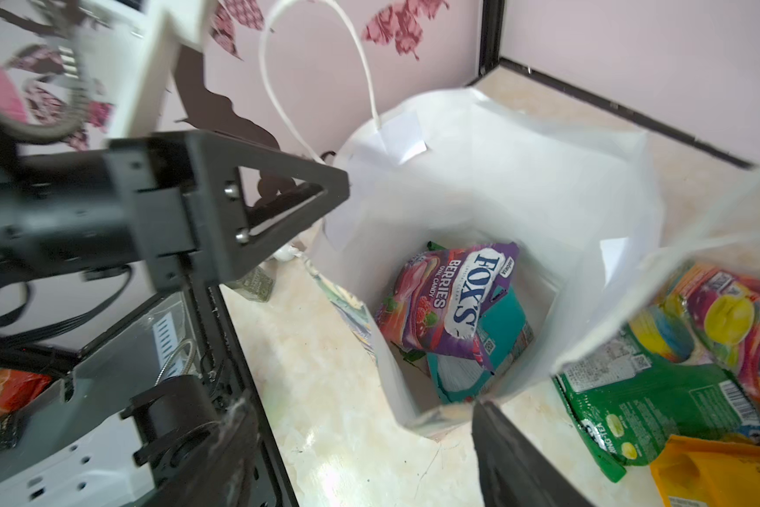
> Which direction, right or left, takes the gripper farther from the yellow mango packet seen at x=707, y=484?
left
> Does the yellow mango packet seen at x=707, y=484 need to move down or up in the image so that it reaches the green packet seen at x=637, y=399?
up
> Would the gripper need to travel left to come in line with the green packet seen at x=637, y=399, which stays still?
no
